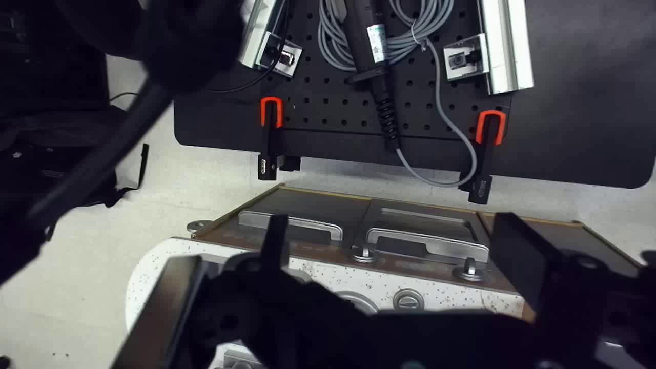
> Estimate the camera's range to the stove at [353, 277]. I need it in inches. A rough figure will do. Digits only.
27
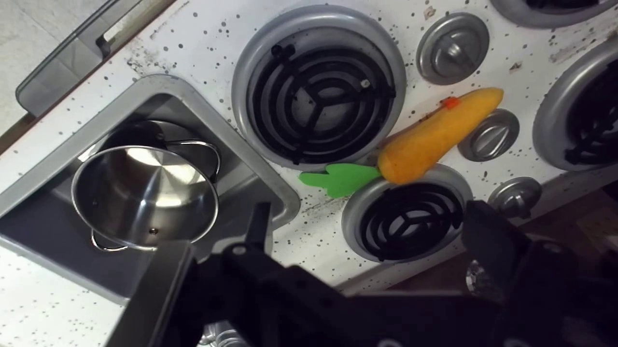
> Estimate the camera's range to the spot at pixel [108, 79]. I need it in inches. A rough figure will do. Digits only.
10
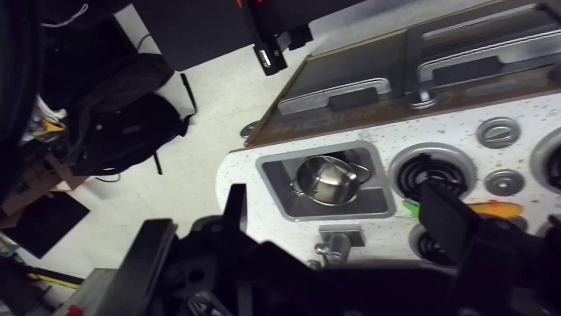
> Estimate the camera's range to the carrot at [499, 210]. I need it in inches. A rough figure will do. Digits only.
21
